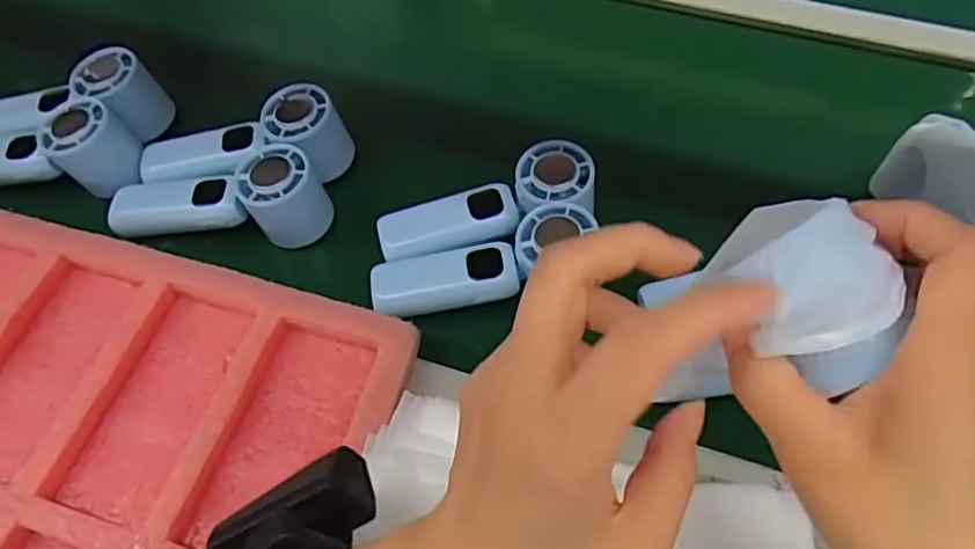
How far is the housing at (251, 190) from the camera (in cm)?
47.1
